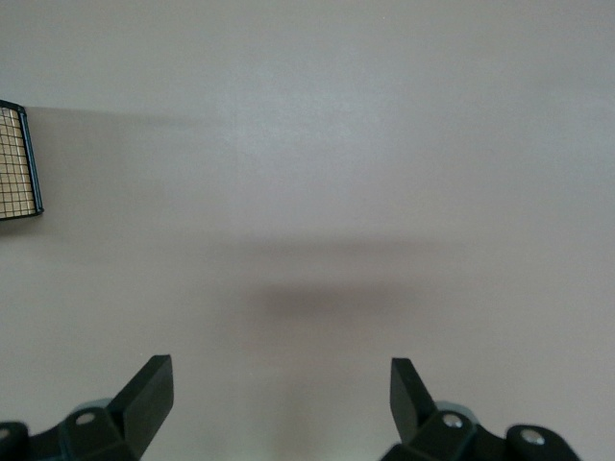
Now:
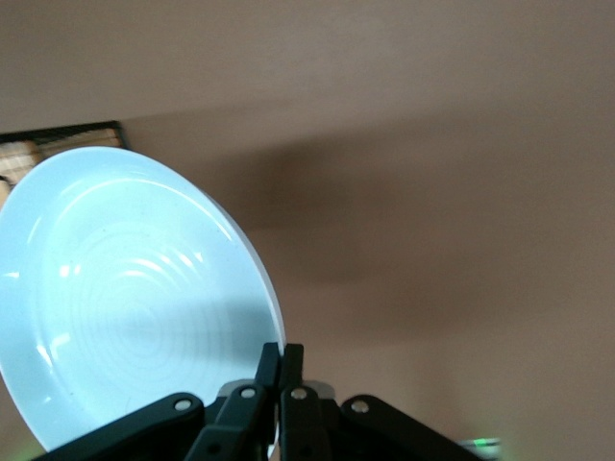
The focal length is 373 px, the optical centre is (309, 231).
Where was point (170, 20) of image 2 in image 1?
[95, 34]
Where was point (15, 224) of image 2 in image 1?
out of view
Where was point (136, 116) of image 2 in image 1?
[43, 107]
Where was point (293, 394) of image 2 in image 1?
on the gripper
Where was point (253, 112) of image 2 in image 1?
[153, 125]
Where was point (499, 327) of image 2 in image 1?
[351, 366]
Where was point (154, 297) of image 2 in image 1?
out of view
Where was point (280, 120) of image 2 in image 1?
[176, 137]
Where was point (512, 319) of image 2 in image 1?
[363, 358]
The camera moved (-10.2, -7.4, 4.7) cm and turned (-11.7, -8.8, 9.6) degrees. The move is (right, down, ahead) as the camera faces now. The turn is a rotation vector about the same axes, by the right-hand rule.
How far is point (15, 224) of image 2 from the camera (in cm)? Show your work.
Same point in image 1: out of view, so can't triangulate
Depth by eye ≈ 18.4 cm
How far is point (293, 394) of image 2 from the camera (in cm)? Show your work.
Same point in image 1: it moves with the camera, so can't triangulate
Depth by eye ≈ 11.7 cm
